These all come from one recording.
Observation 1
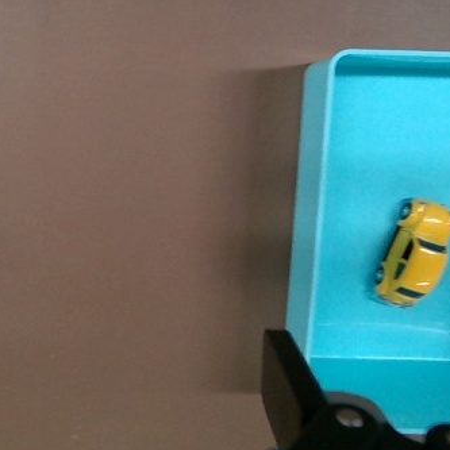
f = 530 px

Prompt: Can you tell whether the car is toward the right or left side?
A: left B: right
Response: B: right

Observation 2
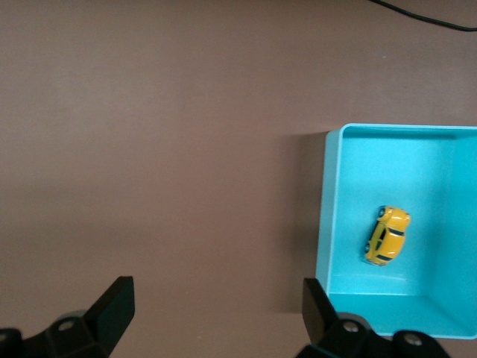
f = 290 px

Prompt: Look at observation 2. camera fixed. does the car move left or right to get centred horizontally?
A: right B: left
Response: B: left

